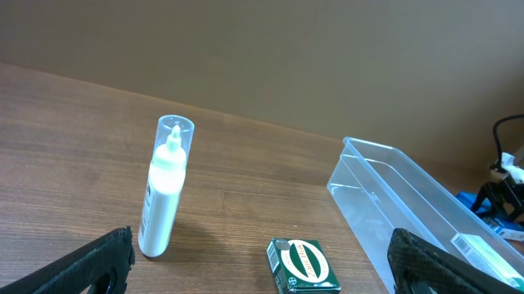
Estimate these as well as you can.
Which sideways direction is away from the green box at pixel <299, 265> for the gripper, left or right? left
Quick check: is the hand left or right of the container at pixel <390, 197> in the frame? left
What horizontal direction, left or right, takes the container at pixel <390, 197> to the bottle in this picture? left
